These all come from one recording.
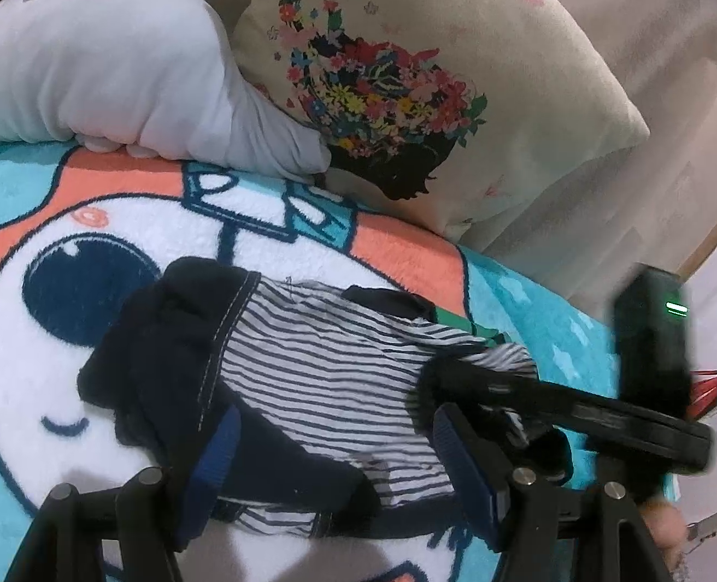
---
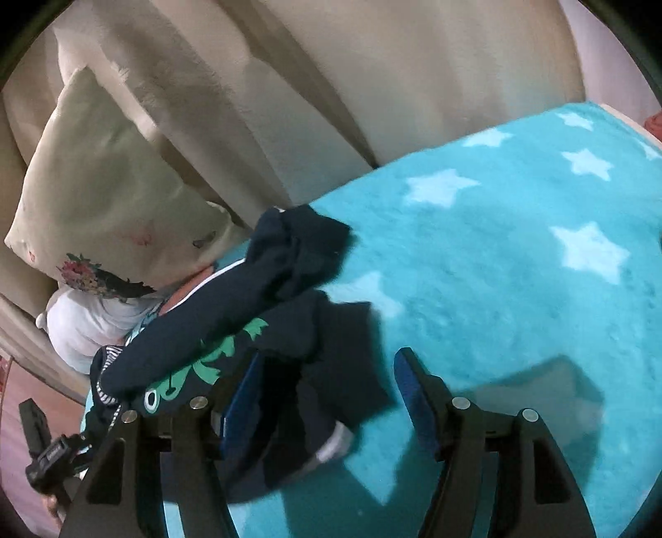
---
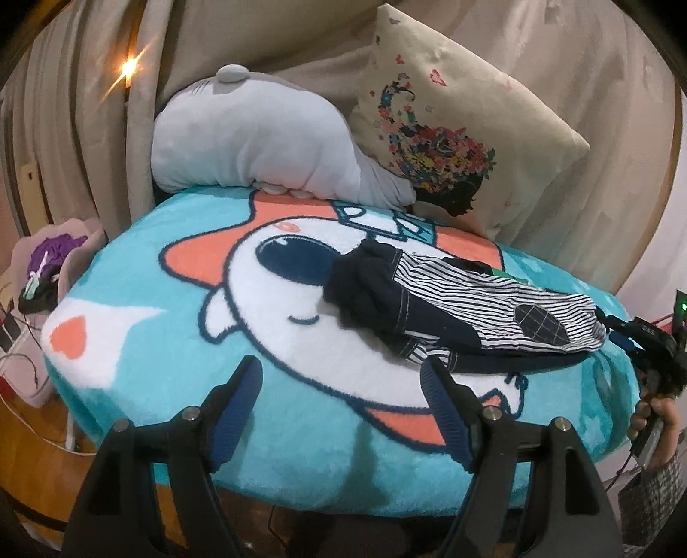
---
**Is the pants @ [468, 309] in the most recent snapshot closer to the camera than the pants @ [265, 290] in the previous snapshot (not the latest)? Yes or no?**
no

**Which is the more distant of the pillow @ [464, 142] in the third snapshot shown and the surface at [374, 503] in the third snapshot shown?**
the pillow @ [464, 142] in the third snapshot shown

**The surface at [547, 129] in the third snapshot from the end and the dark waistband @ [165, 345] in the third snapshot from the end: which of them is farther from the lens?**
the surface at [547, 129] in the third snapshot from the end

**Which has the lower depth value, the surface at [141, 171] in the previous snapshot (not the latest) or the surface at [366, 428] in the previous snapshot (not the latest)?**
the surface at [366, 428] in the previous snapshot (not the latest)

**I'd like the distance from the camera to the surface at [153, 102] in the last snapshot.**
approximately 0.27 meters

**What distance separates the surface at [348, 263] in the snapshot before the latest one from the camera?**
approximately 0.18 meters

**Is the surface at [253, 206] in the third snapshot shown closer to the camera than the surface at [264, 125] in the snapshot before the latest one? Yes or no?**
no

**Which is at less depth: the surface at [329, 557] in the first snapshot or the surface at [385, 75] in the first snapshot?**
the surface at [329, 557] in the first snapshot

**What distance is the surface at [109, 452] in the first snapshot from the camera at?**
approximately 0.11 meters

